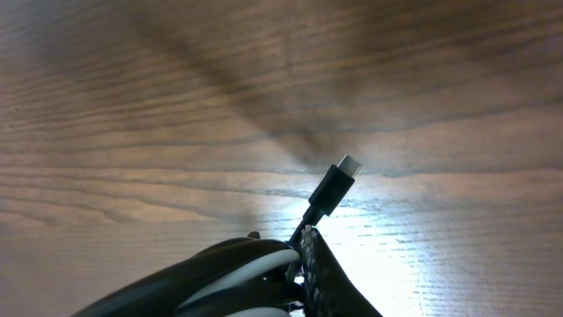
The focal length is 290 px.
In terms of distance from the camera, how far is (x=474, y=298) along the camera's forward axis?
6.29 inches

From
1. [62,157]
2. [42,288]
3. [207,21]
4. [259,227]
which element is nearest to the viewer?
[207,21]

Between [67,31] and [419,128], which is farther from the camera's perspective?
[67,31]

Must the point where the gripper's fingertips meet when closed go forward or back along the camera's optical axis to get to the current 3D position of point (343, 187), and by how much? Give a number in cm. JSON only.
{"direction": "forward", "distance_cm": 1.8}

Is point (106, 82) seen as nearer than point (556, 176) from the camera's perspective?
No

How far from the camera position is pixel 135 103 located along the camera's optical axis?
0.661 ft

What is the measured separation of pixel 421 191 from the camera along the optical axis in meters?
0.155

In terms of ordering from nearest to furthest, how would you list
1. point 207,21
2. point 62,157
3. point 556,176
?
1. point 556,176
2. point 207,21
3. point 62,157

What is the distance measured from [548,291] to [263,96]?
18.4cm

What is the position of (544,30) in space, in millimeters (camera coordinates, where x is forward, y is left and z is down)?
(124, -116, -55)

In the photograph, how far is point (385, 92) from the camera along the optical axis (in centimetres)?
15.0

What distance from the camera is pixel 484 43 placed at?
0.432 ft

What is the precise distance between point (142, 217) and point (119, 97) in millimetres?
93

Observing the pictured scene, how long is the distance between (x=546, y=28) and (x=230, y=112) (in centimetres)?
16.0

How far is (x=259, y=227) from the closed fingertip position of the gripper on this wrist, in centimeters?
10.0

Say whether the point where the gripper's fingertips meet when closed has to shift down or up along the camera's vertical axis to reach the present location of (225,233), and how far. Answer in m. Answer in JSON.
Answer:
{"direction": "down", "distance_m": 0.020}

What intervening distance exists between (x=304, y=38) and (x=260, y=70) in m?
0.031

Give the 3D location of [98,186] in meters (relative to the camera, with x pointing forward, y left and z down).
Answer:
(0.232, 0.148, 0.024)

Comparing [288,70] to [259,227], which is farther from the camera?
[259,227]

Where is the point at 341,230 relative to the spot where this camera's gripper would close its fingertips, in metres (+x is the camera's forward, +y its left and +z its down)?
(0.080, -0.039, 0.010)

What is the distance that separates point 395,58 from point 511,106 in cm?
5.8

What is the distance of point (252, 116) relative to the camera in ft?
0.578

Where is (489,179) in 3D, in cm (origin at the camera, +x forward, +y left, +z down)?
(14.4, -10.7, 1.1)

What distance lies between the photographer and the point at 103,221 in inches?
9.46

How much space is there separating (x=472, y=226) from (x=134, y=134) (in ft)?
0.734

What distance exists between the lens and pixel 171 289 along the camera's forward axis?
0.062m

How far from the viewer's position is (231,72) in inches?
6.85
